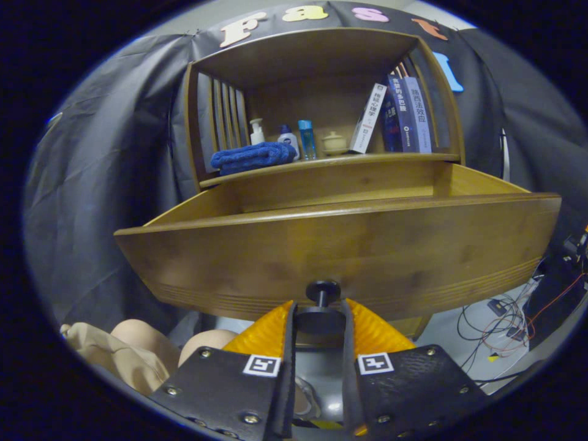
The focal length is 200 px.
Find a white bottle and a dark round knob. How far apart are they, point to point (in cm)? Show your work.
White bottle: at (288, 138), depth ≈ 55.9 cm
Dark round knob: at (323, 290), depth ≈ 15.2 cm
Gap across the image ≈ 39.2 cm
Depth gap = 55.9 − 15.2 = 40.7 cm
Straight-line distance = √(gap across the image² + depth gap²) = √(39.2² + 40.7²) = 56.5 cm
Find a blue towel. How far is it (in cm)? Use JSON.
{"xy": [260, 155], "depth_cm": 37.5}
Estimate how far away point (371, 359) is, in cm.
6.6
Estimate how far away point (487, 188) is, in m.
0.221
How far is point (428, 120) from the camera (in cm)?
36.7
